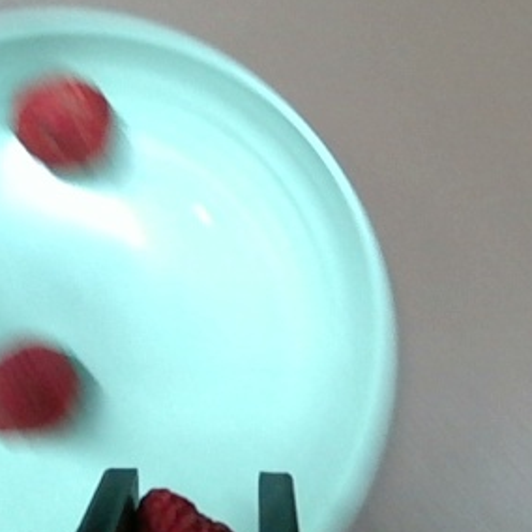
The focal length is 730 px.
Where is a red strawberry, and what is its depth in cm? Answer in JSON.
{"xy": [62, 117], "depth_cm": 21.9}
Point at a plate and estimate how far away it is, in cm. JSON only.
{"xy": [205, 266], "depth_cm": 24.3}
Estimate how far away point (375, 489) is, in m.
0.248
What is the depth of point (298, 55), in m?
0.251
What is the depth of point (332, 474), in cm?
22.7
